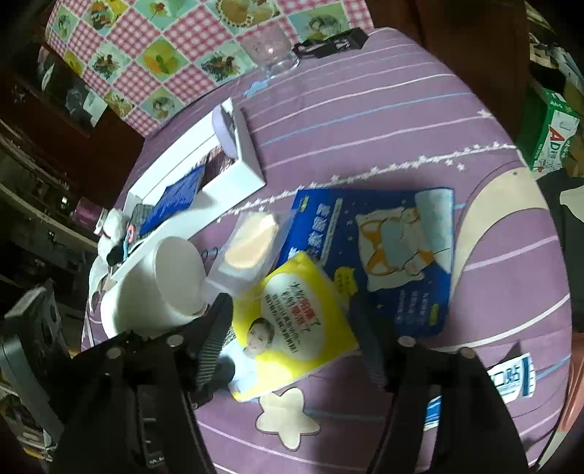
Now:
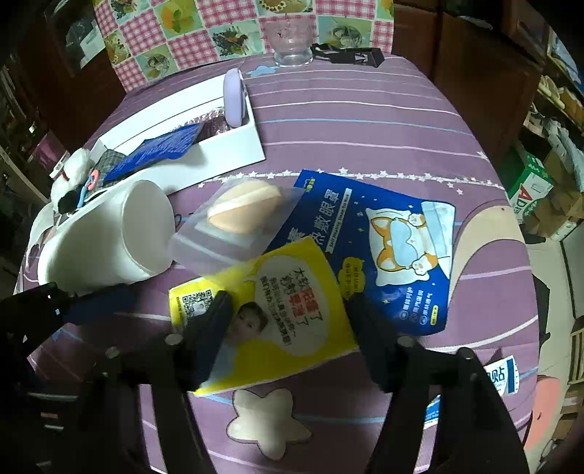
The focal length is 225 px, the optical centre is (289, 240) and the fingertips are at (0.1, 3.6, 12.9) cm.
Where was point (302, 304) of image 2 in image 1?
[302, 313]
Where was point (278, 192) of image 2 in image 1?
[274, 221]
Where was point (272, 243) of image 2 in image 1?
[274, 265]
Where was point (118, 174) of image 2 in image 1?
[148, 226]
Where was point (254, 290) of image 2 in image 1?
[260, 306]
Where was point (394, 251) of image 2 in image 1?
[385, 254]
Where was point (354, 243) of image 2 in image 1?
[344, 253]
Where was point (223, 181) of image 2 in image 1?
[235, 213]
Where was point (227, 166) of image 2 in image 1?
[235, 199]
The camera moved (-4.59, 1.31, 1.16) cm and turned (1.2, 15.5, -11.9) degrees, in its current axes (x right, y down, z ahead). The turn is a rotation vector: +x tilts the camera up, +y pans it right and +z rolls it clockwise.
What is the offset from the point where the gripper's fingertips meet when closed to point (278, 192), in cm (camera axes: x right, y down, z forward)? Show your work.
Match in image 1: (274, 221)
Lens distortion: small
Without the rotation = (274, 221) rotated by (-1.2, -15.5, 11.9) degrees = (215, 215)
Parallax in x = 215 − 278 = -63 px
Pixels from centre = 215 − 289 = -74 px
Depth = (focal length × move right − pixels from centre × move ahead) ÷ parallax = (225 × (-4.59) − (-74) × 1.16) ÷ (-63) = (-1032.75 − (-85.84)) ÷ (-63) = -946.91 ÷ (-63) = 15.0 cm
Right of the camera = (x − centre x) × depth ÷ focal length = (278 − 289) × 15.0 ÷ 225 = -0.7 cm
Down from the camera = (y − centre y) × depth ÷ focal length = (192 − 240) × 15.0 ÷ 225 = -3.2 cm
From the fingertips = (right, down, depth) − fingertips = (-0.7, -3.2, 15.0) − (0.1, 3.6, 12.9) = (-0.8, -6.8, 2.1) cm
Would closing now pinch that exact spot? no
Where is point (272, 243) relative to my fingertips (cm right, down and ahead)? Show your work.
Match in image 1: (274, 265)
Lens distortion: small
Without the rotation = (274, 265) rotated by (-1.2, -15.5, 11.9) degrees = (205, 261)
Parallax in x = 205 − 272 = -67 px
Pixels from centre = 205 − 289 = -84 px
Depth = (focal length × move right − pixels from centre × move ahead) ÷ parallax = (225 × (-4.59) − (-84) × 1.16) ÷ (-67) = (-1032.75 − (-97.44)) ÷ (-67) = -935.31 ÷ (-67) = 14.0 cm
Right of the camera = (x − centre x) × depth ÷ focal length = (272 − 289) × 14.0 ÷ 225 = -1.1 cm
Down from the camera = (y − centre y) × depth ÷ focal length = (243 − 240) × 14.0 ÷ 225 = 0.2 cm
From the fingertips = (right, down, depth) − fingertips = (-1.1, 0.2, 14.0) − (0.1, 3.6, 12.9) = (-1.2, -3.4, 1.1) cm
Would closing now pinch that exact spot? no
